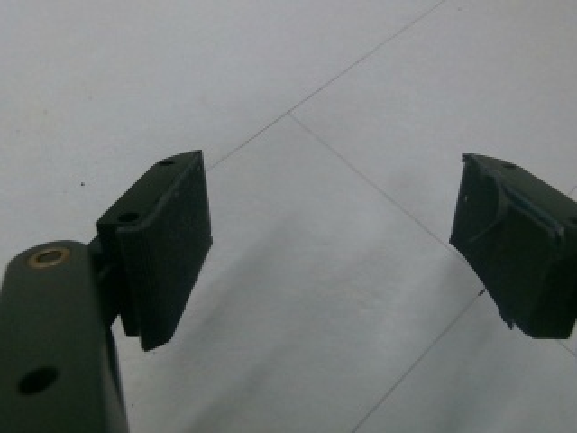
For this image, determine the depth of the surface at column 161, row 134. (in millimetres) Approximately 156 millimetres.
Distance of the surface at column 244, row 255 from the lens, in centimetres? Approximately 13.0 centimetres.
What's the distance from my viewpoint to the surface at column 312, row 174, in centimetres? Approximately 14.2 centimetres.
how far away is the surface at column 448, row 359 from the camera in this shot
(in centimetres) Approximately 11.1 centimetres.
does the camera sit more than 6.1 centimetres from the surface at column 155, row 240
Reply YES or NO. YES.
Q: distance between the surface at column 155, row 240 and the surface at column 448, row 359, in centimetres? Approximately 8.7 centimetres.
